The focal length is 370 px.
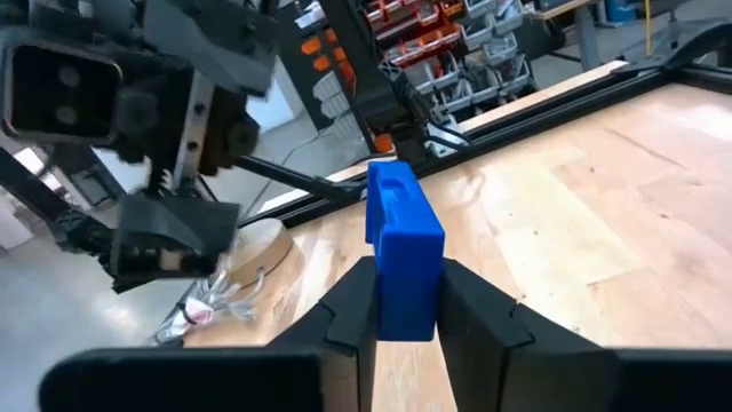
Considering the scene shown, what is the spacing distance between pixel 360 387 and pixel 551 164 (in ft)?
1.55

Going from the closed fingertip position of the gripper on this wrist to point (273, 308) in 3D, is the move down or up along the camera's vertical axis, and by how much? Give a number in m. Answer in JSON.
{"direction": "down", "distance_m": 0.105}

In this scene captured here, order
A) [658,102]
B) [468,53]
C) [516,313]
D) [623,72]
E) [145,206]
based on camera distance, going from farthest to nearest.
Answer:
[468,53]
[623,72]
[658,102]
[145,206]
[516,313]

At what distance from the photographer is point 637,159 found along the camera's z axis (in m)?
0.39

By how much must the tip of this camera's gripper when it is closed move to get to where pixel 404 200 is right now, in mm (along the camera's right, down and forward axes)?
(1, -21, 4)

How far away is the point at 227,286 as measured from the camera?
50.0cm

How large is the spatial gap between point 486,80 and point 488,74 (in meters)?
0.04

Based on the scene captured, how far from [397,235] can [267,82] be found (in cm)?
9.9

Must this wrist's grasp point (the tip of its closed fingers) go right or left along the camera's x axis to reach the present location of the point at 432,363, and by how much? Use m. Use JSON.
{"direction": "right", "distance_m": 0.041}

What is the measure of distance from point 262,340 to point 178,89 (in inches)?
11.91

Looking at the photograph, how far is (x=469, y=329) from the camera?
7.3 centimetres

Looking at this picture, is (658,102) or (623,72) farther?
(623,72)

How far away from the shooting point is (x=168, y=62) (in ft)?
0.60

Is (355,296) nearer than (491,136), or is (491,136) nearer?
(355,296)

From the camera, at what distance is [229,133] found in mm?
211

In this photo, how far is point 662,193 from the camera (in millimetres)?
336

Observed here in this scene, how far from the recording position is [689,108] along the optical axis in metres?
0.44

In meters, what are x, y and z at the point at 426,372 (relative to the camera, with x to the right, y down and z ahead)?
(0.045, 0.127, 0.285)

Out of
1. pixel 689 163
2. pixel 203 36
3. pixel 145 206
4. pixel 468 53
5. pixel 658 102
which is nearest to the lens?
pixel 203 36

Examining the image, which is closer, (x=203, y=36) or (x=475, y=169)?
(x=203, y=36)

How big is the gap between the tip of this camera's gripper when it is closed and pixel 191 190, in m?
0.14

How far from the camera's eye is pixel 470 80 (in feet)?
7.10

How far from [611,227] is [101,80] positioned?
0.39 m

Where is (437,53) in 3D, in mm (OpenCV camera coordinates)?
(407, -898, 2145)

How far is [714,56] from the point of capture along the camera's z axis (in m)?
0.48

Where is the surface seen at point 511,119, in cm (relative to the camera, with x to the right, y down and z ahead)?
(23.0, -14.0, 58.9)

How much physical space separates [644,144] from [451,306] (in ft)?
1.48
